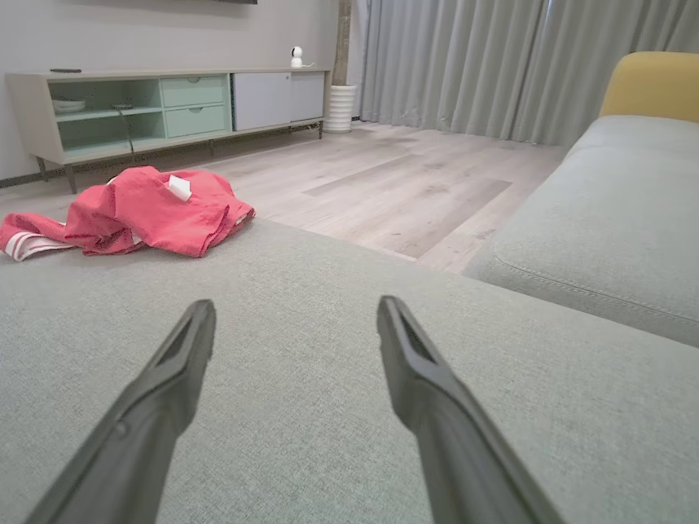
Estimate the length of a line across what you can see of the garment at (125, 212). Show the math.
Actual size ≈ 28.4 cm
Edge pixels: (9, 214), (254, 210)
Size in pixels = √((254 - 9)² + (214 - 210)²) = 245 px
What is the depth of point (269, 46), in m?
2.844
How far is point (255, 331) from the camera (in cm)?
31.3
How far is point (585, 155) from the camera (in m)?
1.096
